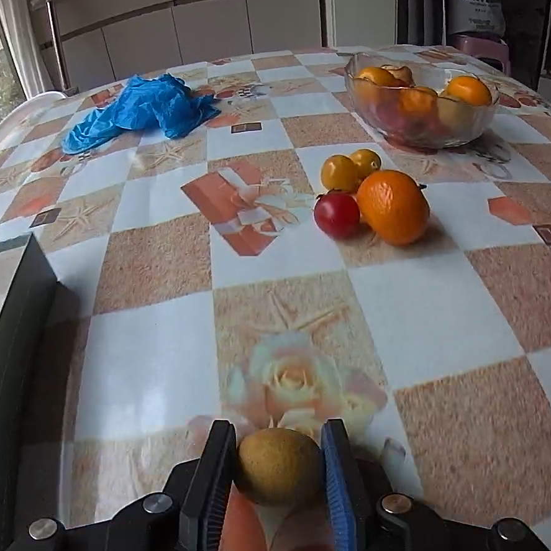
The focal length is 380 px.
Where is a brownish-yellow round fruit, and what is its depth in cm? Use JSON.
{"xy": [278, 466], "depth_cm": 9.9}
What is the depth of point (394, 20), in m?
1.056
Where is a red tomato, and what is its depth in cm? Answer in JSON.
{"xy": [337, 214], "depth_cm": 17.7}
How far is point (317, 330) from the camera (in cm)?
15.6
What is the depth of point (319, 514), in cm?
11.3
